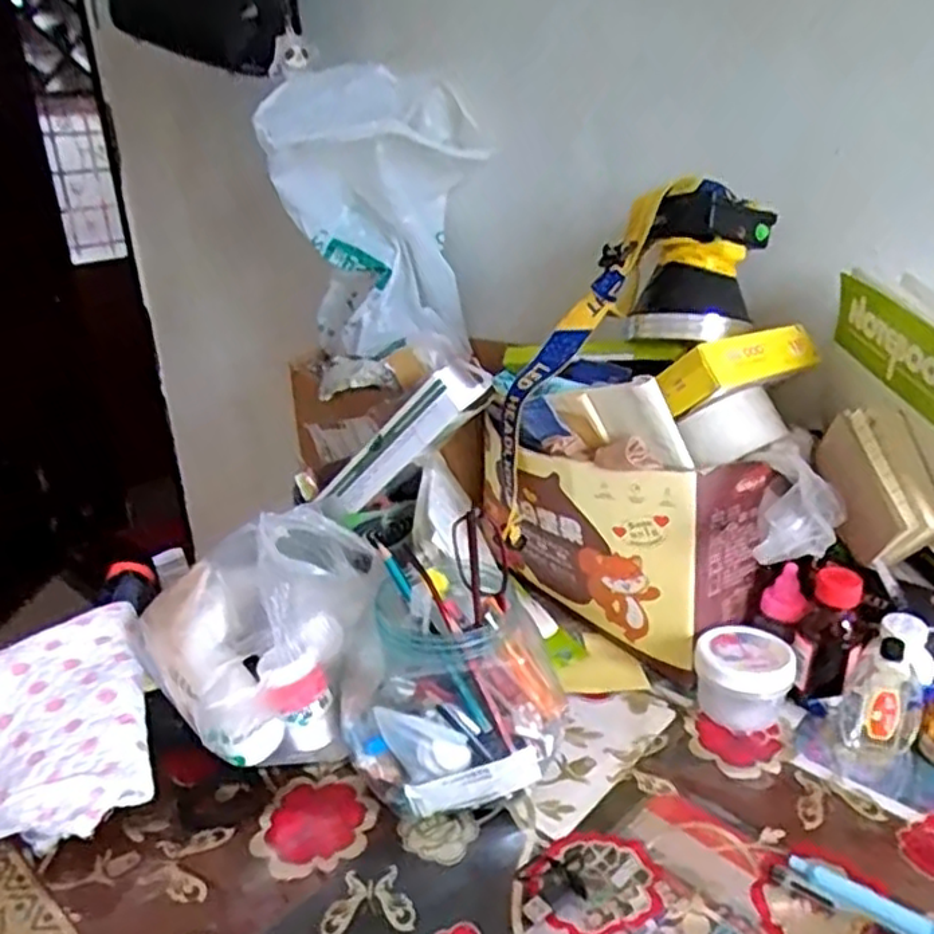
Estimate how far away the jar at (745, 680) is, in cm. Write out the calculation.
Edge pixels: (745, 626), (745, 734)
True size ≈ 8.0 cm
Apparent size = 734 - 626 = 108 px
Focal length ≈ 800 px
Depth = focal length · true size / apparent size = 800 · 8.0 / 108 = 59.3 cm
